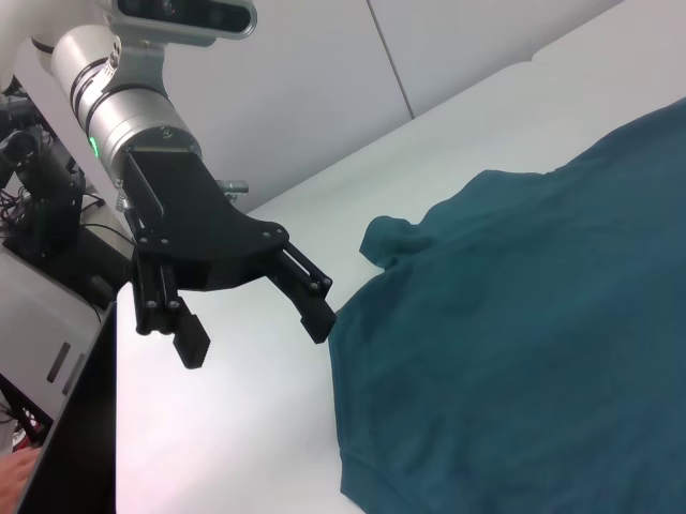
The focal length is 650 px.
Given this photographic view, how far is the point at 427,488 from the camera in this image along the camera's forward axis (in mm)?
372

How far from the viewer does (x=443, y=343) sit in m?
0.46

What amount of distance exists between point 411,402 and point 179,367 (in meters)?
0.26

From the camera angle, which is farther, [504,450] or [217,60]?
[217,60]

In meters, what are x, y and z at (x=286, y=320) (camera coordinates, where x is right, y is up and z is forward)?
(-0.056, -0.055, 0.583)

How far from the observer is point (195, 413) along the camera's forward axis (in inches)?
20.87

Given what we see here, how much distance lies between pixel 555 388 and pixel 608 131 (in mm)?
313

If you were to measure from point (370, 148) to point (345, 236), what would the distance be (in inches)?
8.24

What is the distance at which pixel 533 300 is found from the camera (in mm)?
453

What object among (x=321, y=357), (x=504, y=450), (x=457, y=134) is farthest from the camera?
(x=457, y=134)

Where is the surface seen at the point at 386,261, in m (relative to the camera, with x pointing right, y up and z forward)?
(0.033, -0.002, 0.583)

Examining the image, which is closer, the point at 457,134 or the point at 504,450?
the point at 504,450

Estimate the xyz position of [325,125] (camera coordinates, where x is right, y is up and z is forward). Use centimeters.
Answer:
(-3.1, 17.4, 84.5)

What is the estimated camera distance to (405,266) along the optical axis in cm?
53.4

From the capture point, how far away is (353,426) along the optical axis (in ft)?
1.42

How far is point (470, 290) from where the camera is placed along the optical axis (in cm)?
48.4

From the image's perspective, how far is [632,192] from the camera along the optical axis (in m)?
0.51

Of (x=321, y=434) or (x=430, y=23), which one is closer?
(x=321, y=434)

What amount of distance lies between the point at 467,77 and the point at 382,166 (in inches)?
7.80

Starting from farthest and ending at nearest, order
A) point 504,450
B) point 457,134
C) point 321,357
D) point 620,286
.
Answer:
point 457,134 → point 321,357 → point 620,286 → point 504,450

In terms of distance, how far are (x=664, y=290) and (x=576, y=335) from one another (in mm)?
62

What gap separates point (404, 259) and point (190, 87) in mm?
388

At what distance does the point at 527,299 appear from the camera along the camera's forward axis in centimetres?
45.6
